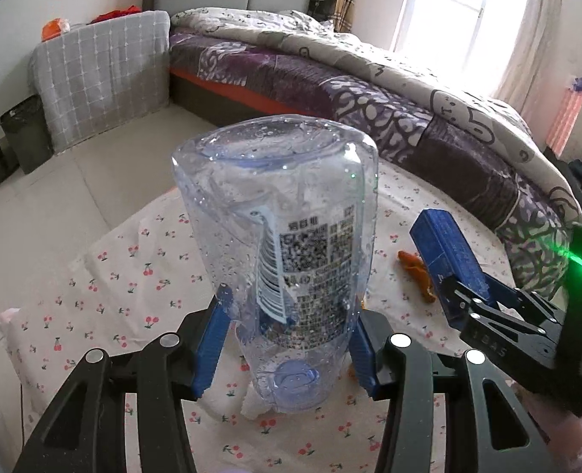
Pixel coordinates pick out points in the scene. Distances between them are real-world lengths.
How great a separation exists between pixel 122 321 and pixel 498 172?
2.418 ft

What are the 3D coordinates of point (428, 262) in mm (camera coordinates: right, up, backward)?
(130, -26, -225)

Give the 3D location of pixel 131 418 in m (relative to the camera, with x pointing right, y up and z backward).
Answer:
(-0.149, -0.174, -0.170)

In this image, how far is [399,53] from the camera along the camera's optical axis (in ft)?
6.556

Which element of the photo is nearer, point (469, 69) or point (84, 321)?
point (84, 321)

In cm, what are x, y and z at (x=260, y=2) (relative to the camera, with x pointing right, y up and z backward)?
(-21.6, 169.8, -134.6)

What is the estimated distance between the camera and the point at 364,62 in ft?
2.178

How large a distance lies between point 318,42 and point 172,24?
0.998 m

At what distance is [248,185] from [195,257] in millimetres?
265

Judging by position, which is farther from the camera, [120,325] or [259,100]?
[259,100]

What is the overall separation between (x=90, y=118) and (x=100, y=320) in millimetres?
1082

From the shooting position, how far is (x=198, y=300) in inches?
10.63

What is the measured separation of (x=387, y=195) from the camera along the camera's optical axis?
1.420 ft

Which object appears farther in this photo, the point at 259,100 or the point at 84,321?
the point at 259,100

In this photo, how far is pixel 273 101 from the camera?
2.364 feet

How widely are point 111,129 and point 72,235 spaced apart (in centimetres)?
64.6

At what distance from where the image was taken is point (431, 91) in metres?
0.575

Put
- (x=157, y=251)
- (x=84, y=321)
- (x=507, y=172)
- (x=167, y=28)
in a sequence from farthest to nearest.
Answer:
(x=167, y=28) > (x=507, y=172) > (x=157, y=251) > (x=84, y=321)

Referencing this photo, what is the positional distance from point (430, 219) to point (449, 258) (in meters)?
0.042

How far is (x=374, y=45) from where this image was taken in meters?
2.055

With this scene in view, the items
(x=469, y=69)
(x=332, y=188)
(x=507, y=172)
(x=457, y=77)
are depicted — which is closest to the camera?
(x=332, y=188)

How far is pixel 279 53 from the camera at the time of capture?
77.1cm

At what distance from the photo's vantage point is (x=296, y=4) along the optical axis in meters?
1.570
